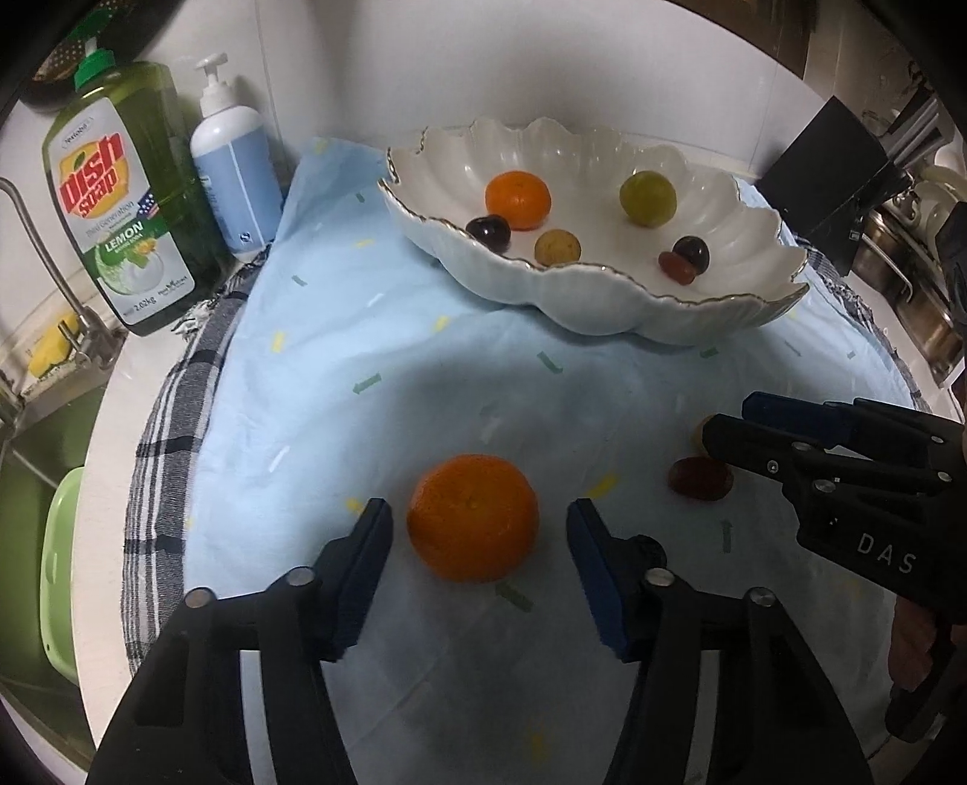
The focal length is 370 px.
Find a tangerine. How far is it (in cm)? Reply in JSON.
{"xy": [472, 519], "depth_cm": 10.9}
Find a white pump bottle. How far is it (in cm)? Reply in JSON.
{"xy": [232, 163], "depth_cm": 17.5}
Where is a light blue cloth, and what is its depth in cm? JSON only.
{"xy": [362, 338], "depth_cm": 18.9}
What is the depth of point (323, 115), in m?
0.22
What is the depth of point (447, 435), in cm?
15.7
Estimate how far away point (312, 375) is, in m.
0.17
